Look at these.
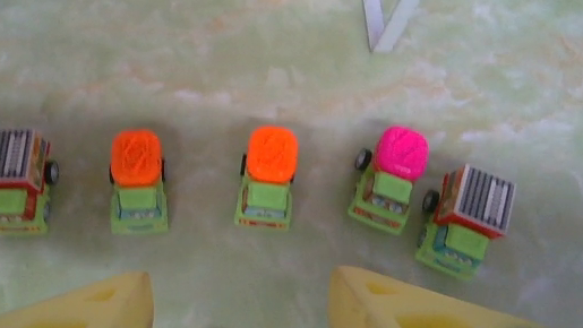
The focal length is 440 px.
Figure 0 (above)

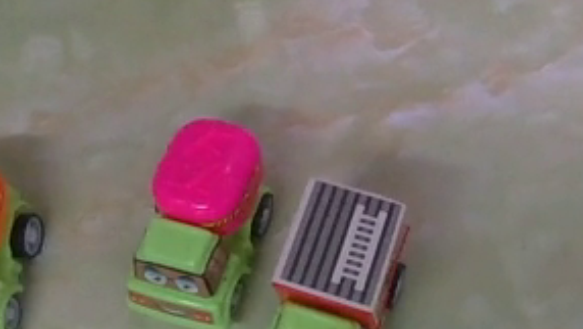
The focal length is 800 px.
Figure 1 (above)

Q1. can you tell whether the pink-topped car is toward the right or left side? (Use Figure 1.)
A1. Left.

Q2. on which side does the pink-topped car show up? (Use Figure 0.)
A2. Right.

